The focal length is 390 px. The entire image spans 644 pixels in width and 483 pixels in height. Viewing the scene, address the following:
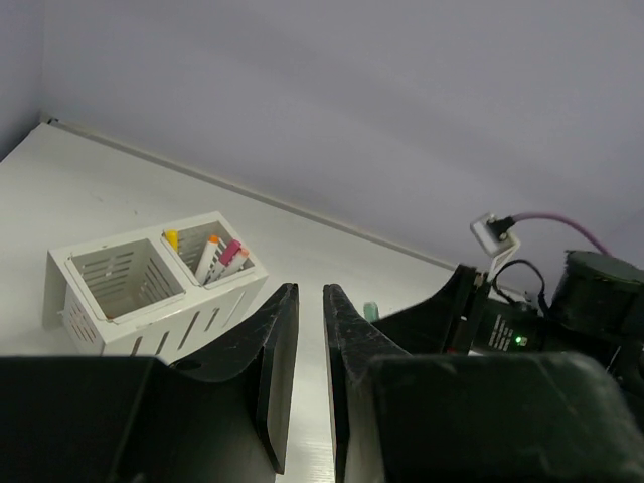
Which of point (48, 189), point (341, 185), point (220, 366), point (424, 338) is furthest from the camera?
point (341, 185)

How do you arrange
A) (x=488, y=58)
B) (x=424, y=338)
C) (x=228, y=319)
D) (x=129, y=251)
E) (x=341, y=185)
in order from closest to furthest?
(x=424, y=338) < (x=129, y=251) < (x=228, y=319) < (x=488, y=58) < (x=341, y=185)

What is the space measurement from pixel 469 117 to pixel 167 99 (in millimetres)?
533

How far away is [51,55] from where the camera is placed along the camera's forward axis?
1.967ft

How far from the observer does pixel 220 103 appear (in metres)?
0.669

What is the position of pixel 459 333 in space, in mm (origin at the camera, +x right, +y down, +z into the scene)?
(120, 77, 351)

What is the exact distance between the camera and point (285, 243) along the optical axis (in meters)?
0.708

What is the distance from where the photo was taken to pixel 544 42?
2.090 feet

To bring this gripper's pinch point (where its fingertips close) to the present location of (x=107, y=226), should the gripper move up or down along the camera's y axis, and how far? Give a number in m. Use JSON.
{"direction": "up", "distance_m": 0.044}

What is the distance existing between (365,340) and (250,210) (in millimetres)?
655

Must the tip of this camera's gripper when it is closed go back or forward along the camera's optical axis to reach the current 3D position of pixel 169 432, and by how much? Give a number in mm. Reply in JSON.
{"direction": "back", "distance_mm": 109}

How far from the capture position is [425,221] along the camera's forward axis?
88.0 centimetres

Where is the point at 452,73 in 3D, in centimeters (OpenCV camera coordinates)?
(21.6, -29.3, 66.2)

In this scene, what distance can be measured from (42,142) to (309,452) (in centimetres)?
58.6

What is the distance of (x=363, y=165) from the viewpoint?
0.772 meters

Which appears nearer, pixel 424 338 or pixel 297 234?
pixel 424 338

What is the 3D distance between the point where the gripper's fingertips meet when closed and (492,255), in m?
0.267

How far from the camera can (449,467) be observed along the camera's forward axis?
0.092ft

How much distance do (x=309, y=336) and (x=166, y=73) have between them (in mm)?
476

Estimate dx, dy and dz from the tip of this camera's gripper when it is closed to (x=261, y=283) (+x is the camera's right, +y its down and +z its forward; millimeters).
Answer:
(-68, 26, 308)

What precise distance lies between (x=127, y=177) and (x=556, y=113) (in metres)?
0.765

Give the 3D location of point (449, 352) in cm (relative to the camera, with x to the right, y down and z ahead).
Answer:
(11.2, 9.5, 35.4)

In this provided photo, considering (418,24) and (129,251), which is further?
(418,24)

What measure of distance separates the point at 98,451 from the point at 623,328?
1.225ft

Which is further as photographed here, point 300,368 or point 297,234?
point 297,234

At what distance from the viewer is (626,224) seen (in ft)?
2.980

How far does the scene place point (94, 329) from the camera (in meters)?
0.323
